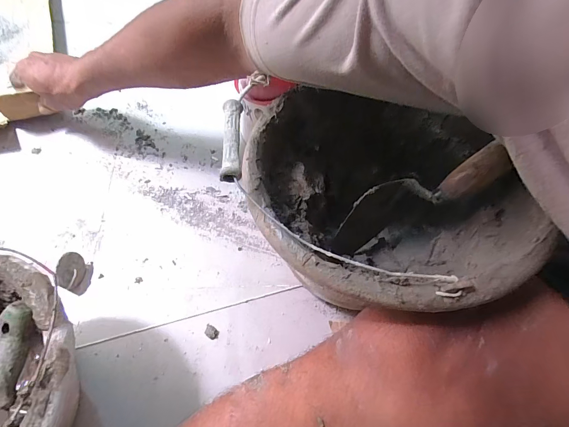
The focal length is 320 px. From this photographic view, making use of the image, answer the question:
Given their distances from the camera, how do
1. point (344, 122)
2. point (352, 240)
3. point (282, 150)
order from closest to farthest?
point (282, 150)
point (344, 122)
point (352, 240)

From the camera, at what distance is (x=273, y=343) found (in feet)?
1.317

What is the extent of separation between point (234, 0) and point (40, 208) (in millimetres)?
406

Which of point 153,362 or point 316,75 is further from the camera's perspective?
point 153,362

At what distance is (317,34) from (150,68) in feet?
0.679

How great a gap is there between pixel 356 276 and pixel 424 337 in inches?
3.16

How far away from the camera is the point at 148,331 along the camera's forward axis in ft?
1.263

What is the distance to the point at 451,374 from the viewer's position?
268 mm

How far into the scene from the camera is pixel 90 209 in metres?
0.451

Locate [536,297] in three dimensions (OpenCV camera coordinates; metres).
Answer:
(0.209, 0.071, 0.286)

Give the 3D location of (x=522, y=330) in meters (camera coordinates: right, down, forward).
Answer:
(0.193, 0.095, 0.278)

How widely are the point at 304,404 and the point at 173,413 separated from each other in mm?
162

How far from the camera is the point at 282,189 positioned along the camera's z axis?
1.128 ft

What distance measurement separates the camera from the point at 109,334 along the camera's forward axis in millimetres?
375

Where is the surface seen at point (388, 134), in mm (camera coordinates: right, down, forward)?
(130, -100, 418)

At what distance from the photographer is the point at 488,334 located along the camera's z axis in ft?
0.904

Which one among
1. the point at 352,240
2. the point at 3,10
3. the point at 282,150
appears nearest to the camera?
the point at 282,150

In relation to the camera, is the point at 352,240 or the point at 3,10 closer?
the point at 352,240

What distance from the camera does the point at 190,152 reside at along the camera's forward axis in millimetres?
525

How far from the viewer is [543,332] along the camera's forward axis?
279 millimetres

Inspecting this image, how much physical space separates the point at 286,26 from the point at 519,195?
275 millimetres

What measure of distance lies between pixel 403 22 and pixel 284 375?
11.52 inches
